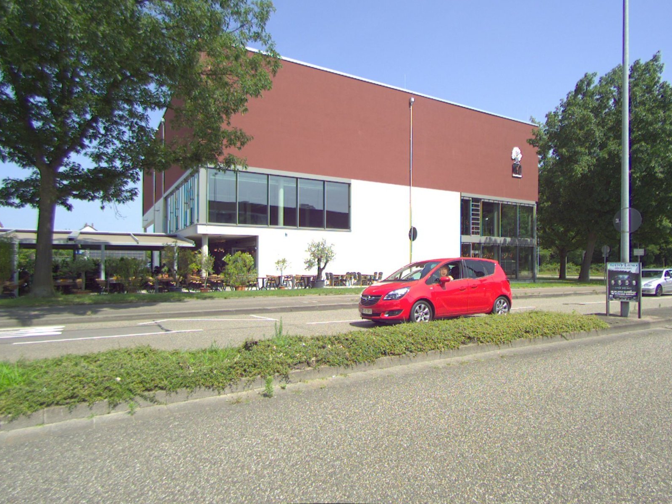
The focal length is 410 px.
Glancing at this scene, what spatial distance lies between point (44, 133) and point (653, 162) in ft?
113

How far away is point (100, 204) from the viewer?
15.3m

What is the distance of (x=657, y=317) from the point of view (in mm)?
9515

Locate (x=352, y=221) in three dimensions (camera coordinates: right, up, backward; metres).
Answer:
(1.18, 2.04, -29.38)

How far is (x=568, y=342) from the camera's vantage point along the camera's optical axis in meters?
7.04

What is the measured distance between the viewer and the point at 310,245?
1089 inches

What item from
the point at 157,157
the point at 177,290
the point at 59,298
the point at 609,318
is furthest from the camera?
the point at 177,290

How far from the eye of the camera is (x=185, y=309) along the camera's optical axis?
1265 centimetres

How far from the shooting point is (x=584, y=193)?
30.4 m

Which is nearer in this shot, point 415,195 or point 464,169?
point 415,195

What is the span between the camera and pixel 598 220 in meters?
30.8

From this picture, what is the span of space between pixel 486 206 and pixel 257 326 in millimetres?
37466

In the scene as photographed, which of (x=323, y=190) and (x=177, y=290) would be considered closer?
(x=177, y=290)

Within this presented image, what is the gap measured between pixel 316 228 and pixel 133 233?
12308 mm

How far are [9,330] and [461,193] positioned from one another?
31848mm

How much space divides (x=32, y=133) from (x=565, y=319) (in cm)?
1570

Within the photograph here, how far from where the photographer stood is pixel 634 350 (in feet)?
21.7

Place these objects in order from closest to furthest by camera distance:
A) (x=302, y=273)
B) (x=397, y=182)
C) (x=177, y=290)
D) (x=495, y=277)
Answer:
(x=495, y=277) → (x=177, y=290) → (x=302, y=273) → (x=397, y=182)

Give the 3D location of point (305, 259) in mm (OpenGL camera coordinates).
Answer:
(-1702, -399, -23344)

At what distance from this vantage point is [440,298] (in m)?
9.55

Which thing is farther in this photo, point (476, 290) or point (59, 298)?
point (59, 298)

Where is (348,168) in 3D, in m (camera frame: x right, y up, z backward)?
(0.91, 5.71, -29.36)

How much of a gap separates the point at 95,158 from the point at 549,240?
145 feet
